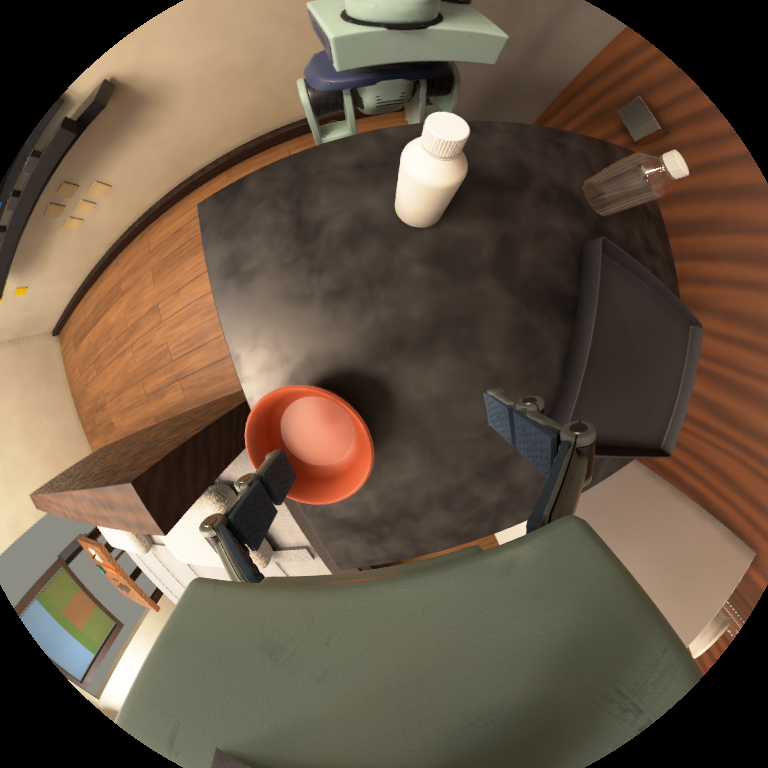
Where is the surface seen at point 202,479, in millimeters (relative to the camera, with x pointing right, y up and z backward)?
(-342, -180, -387)

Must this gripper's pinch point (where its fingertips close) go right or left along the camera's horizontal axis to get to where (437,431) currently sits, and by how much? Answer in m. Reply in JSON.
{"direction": "right", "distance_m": 0.048}

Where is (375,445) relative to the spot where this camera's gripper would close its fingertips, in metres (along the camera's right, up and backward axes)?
(-0.008, -0.020, -0.066)

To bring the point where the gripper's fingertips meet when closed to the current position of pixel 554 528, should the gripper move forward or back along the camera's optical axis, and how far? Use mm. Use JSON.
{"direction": "back", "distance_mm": 131}

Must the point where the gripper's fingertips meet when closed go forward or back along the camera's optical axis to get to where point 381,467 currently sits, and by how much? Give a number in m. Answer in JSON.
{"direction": "forward", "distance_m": 0.071}

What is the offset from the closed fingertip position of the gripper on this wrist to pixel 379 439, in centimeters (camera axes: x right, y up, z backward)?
(-0.5, -1.4, -6.4)

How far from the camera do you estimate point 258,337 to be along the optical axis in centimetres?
20.8

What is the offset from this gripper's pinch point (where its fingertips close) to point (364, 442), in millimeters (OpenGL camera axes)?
(-16, -10, -33)

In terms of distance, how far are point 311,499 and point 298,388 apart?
98 millimetres

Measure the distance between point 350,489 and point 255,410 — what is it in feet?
0.317

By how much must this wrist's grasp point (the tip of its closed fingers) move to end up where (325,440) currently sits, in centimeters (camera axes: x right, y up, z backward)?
(-5.2, -1.4, -5.7)

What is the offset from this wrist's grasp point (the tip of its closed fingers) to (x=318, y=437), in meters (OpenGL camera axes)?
(-0.058, -0.011, -0.056)

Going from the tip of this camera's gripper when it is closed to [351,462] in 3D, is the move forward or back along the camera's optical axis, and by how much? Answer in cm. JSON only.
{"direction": "forward", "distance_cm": 5.3}

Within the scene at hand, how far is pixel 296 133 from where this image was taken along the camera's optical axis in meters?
0.915

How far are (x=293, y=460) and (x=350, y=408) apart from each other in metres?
0.093

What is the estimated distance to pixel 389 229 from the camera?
0.617 feet

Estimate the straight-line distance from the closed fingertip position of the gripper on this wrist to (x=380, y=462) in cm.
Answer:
8.0

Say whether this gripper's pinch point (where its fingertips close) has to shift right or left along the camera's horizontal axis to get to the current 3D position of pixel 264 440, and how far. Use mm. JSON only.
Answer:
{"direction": "left", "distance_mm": 103}

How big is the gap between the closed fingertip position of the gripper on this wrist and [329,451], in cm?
8.1

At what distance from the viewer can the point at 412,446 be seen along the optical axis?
233 millimetres
